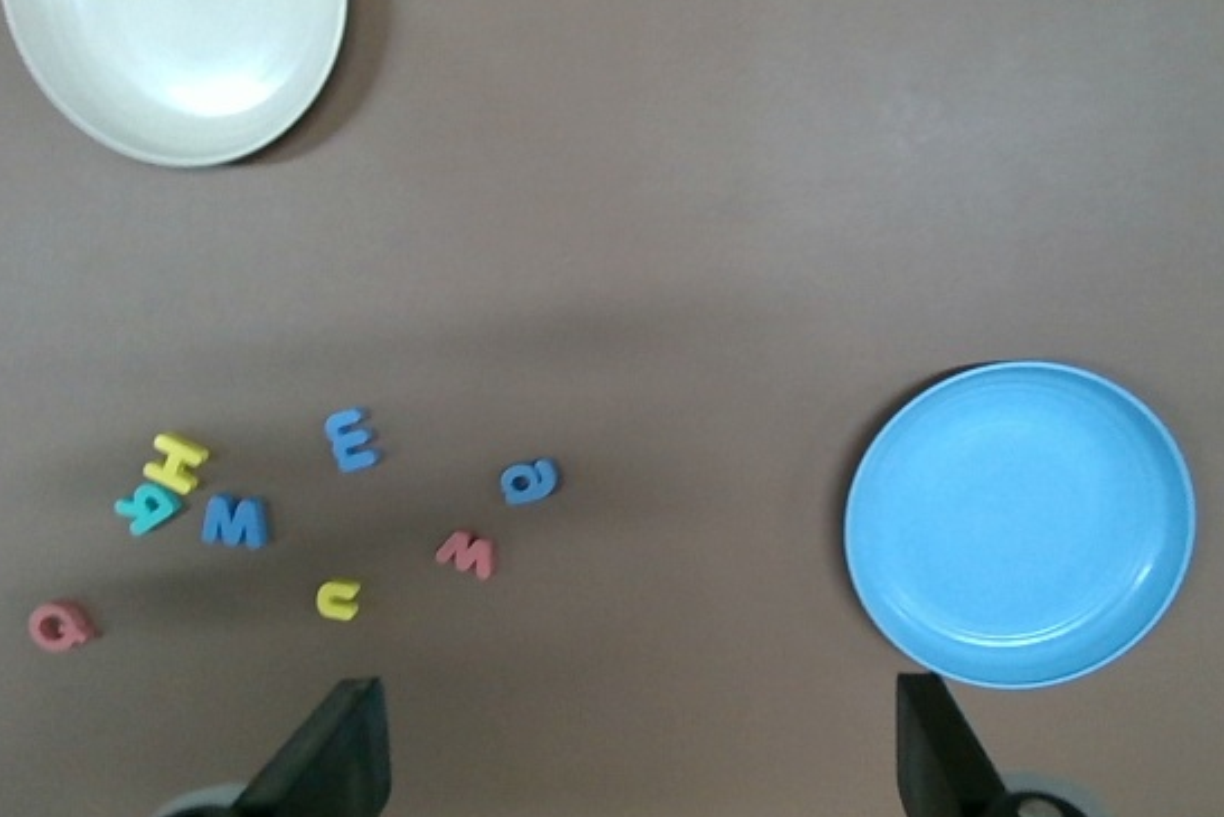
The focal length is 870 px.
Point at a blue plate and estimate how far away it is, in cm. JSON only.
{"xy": [1021, 504], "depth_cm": 51.4}
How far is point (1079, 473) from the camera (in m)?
0.509
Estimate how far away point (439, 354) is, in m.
0.526
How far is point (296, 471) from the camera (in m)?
0.544
